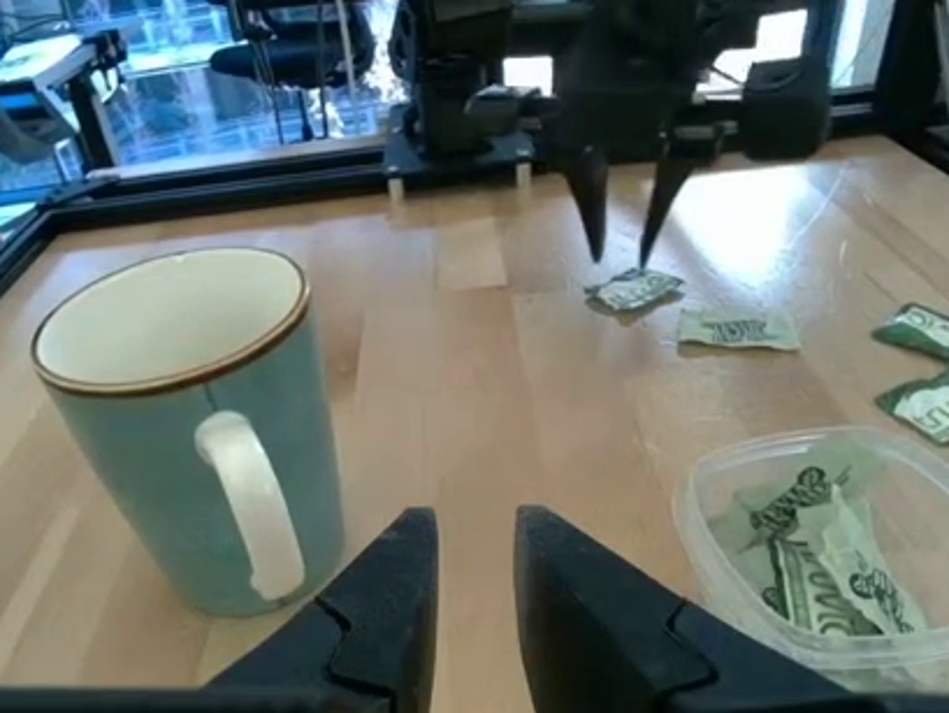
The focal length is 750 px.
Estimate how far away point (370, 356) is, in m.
0.440
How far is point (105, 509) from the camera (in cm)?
36.0
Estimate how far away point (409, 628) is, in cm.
7.1
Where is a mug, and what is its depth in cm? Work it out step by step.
Position in the image: (175, 349)
Edges: (160, 259), (219, 614)
Size in pixels = √((219 - 160)² + (614 - 259)²) = 360 px
True size ≈ 13.8 cm
Depth = focal length × true size / size in pixels = 750 × 13.8 / 360 = 28.8 cm
